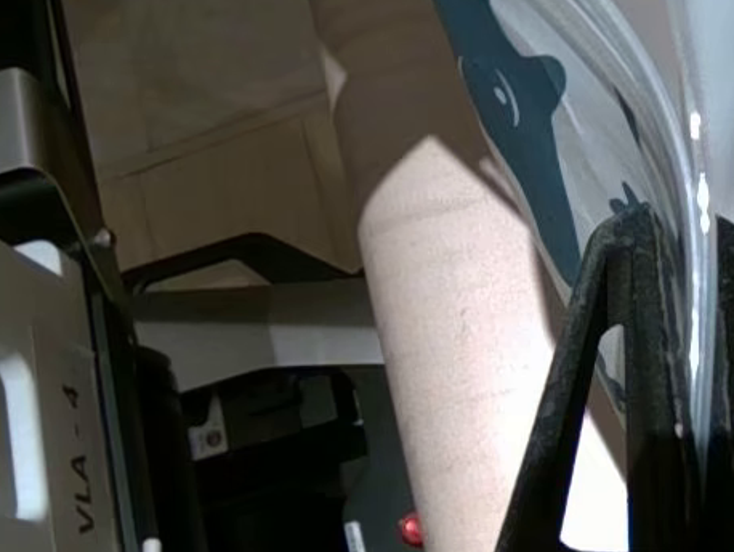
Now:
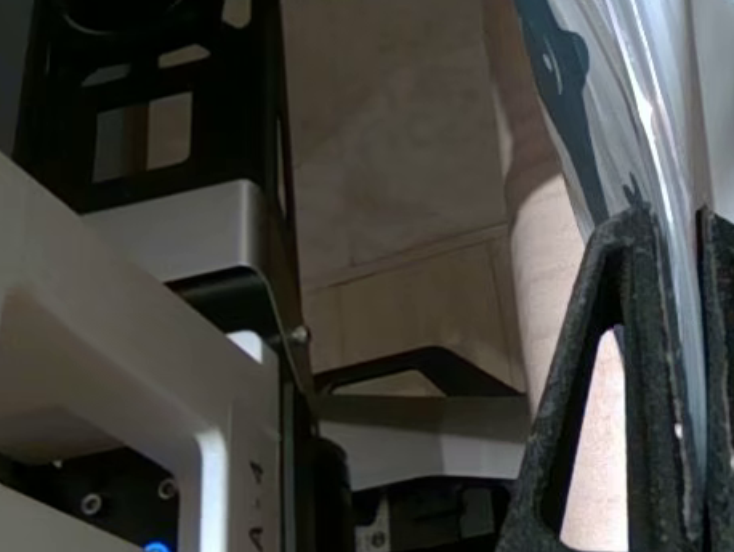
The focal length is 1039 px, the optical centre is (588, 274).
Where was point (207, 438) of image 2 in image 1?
[7, 367]
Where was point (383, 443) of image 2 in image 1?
[207, 340]
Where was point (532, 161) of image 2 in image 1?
[345, 35]
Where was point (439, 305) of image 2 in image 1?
[253, 187]
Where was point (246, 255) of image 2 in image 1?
[27, 156]
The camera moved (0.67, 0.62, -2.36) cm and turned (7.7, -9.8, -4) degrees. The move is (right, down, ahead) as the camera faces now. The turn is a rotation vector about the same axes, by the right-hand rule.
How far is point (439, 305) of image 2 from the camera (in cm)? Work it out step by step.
Same point in image 1: (253, 187)
Lens distortion: small
Corrected for the turn = (253, 187) rotated by (-7.7, 9.8, 4) degrees = (443, 312)
Parallax in y = 312 - 305 = 7 px, too small to triangulate
Estimated depth: about 128.3 cm
